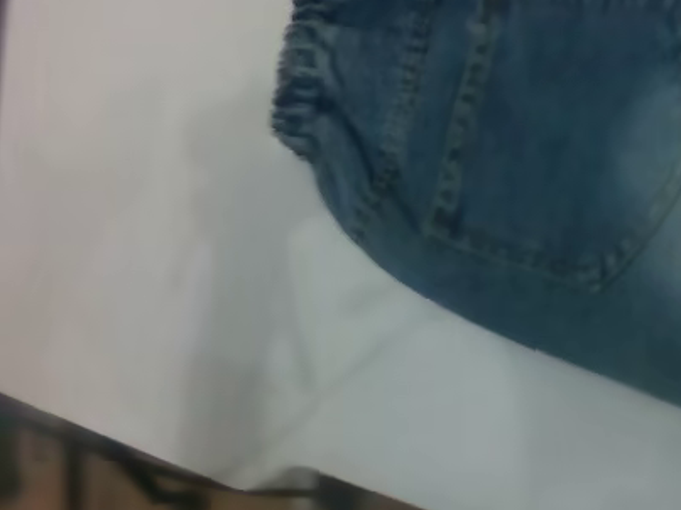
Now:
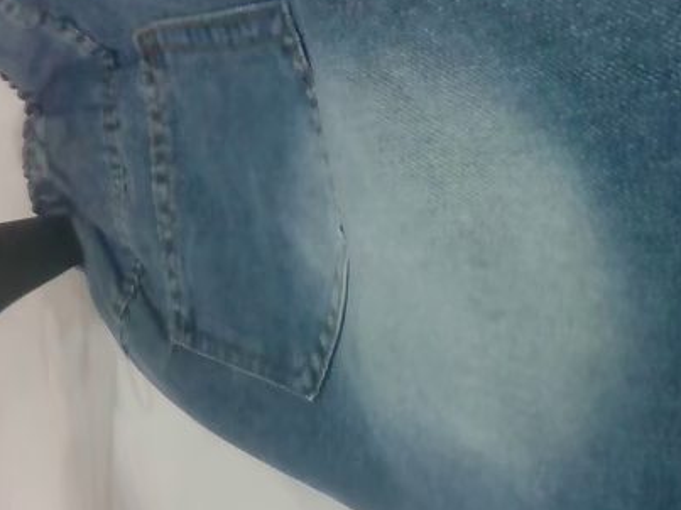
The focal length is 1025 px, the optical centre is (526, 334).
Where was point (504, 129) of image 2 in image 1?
out of view
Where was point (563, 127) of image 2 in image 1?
out of view
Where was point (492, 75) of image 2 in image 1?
out of view
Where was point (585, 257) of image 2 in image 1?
out of view
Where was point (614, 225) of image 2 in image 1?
out of view
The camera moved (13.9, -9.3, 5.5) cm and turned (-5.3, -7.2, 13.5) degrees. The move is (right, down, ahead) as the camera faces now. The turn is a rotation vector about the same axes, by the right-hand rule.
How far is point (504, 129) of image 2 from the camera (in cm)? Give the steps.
Match in image 1: out of view, so can't triangulate
Depth by eye ≈ 24.5 cm
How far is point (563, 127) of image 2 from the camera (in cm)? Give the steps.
Match in image 1: out of view, so can't triangulate
Depth by eye ≈ 23.4 cm
